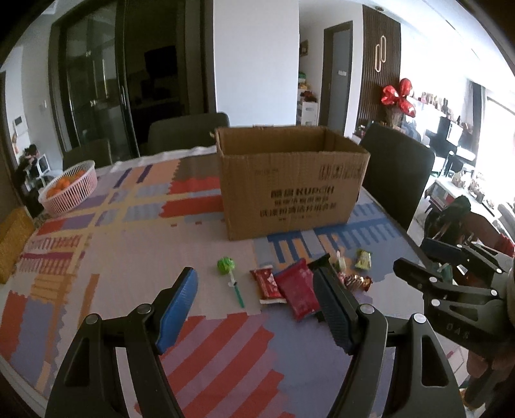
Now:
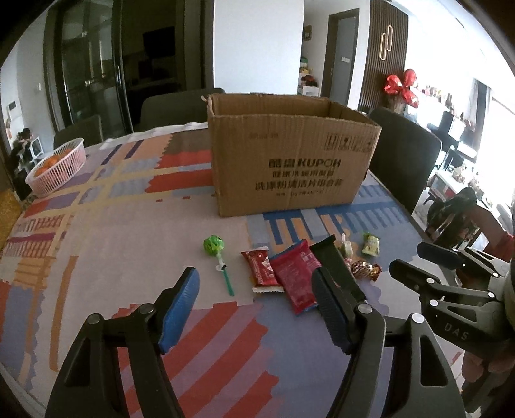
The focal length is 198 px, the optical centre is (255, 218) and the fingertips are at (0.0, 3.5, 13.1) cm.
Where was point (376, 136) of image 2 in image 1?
[365, 162]
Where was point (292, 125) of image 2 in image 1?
[290, 161]
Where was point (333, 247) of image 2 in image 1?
[328, 264]
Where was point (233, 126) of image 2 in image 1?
[240, 164]
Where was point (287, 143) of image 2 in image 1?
[286, 176]
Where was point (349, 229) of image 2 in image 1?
[344, 246]
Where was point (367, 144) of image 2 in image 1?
[357, 171]
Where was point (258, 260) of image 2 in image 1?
[264, 277]
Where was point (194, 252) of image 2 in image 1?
[209, 272]
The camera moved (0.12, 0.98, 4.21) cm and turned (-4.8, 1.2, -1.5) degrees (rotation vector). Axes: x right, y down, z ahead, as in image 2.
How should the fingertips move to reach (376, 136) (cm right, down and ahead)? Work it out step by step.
Match in image 1: (365, 162)
Lens distortion: too large to triangulate
Depth by eye ≈ 22.2 cm
Right of the camera ≈ 17.0 cm
Down from the camera ≈ -11.6 cm
Offset = (right, down, depth) - fingertips = (17.0, -11.6, 22.2) - (0.0, 3.5, 13.1) = (17.0, -15.1, 9.1) cm
Between the fingers? no
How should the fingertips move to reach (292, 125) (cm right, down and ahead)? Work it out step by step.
Match in image 1: (290, 161)
Lens distortion: too large to triangulate
Depth by eye ≈ 20.1 cm
Right of the camera ≈ 4.2 cm
Down from the camera ≈ -10.4 cm
Offset = (right, down, depth) - fingertips = (4.2, -10.4, 20.1) - (0.0, 3.5, 13.1) = (4.2, -13.9, 7.0) cm
Between the fingers? no
